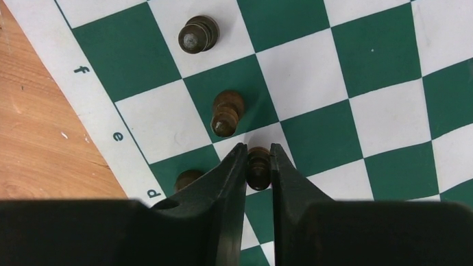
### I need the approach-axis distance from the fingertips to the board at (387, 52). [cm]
3.4 centimetres.

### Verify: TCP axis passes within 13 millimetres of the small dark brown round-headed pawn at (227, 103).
nope

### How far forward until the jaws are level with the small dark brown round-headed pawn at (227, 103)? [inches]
0.4 inches in the pointing direction.

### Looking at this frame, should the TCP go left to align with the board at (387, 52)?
nope

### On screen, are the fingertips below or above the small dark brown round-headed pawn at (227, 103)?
In the 2D image, the fingertips are below the small dark brown round-headed pawn at (227, 103).

